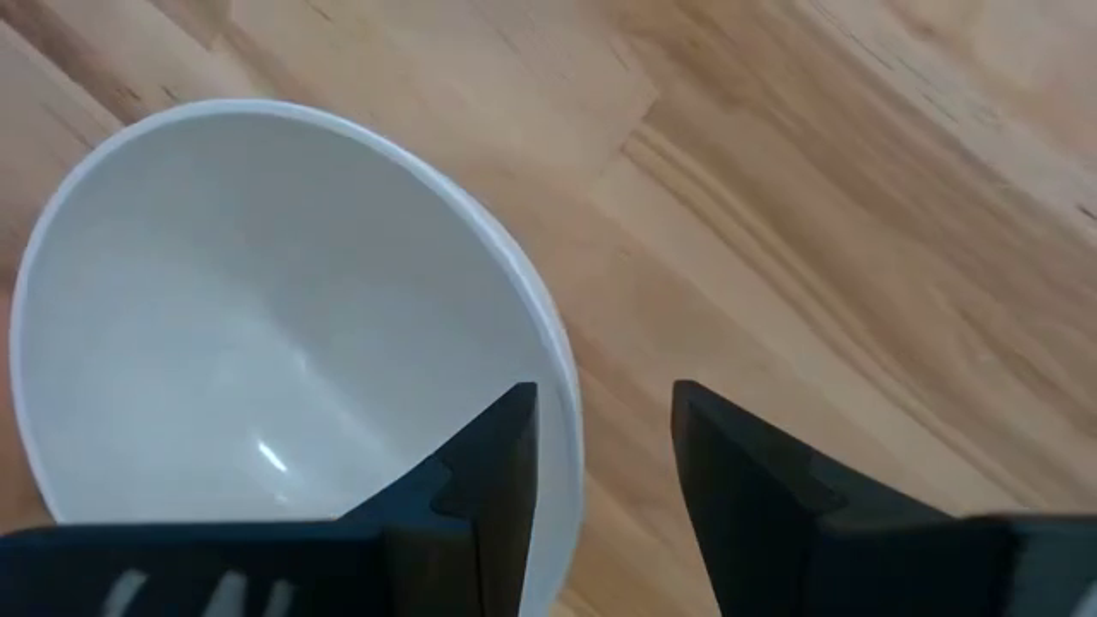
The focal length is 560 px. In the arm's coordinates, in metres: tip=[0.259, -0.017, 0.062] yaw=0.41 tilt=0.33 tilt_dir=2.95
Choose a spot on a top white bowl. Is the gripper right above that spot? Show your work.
Top white bowl: pixel (283, 305)
Spot straight below the gripper: (655, 327)
Gap right in the picture ≈ -0.119 m
Gap up in the picture ≈ 0.006 m
Picture right, in the arm's axes = (cos(yaw), sin(yaw)) = (cos(0.41), sin(0.41)) = (0.917, 0.399)
Picture up, in the arm's axes = (-sin(yaw), cos(yaw)) = (-0.399, 0.917)
Move = gap right × picture right + gap up × picture up = -0.119 × (0.917, 0.399) + 0.006 × (-0.399, 0.917) = (-0.112, -0.042) m
New position = tip + move = (0.259, -0.017) + (-0.112, -0.042) = (0.147, -0.059) m
Distance to move = √((-0.112)² + (-0.042)²) = 0.120 m
Lined up (within 0.02 m)? 0.120 ≥ 0.02, so no
